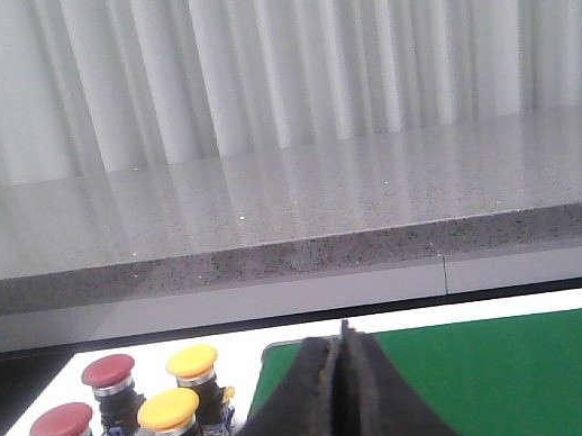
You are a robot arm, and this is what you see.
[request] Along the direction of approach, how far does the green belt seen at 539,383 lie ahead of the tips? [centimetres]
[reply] Estimated 18.2 centimetres.
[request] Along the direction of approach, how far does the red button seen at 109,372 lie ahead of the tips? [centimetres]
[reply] Estimated 25.7 centimetres.
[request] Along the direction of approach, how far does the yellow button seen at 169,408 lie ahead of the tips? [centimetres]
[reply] Estimated 20.2 centimetres.
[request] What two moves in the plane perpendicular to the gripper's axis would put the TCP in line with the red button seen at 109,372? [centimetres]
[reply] The sideways and vertical offset from the gripper's axis to the red button seen at 109,372 is 16.3 centimetres to the left and 15.9 centimetres down.
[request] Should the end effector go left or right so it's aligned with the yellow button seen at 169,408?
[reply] My answer: left.
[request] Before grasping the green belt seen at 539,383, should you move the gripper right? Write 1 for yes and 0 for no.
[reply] 1
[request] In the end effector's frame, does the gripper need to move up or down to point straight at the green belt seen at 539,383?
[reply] To aim directly at the green belt seen at 539,383, the end effector must shift, in its own frame, down.
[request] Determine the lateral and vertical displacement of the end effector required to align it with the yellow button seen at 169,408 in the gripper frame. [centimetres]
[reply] The gripper should go 10.4 centimetres to the left and 15.0 centimetres down.
